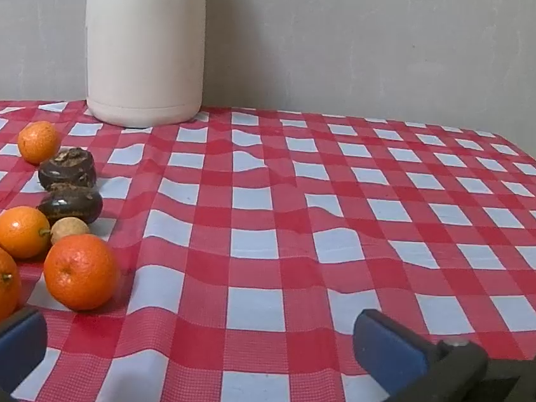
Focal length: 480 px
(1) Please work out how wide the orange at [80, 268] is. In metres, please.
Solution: Maybe 0.037 metres.
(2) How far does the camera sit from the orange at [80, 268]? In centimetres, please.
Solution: It's 22.2 centimetres away.
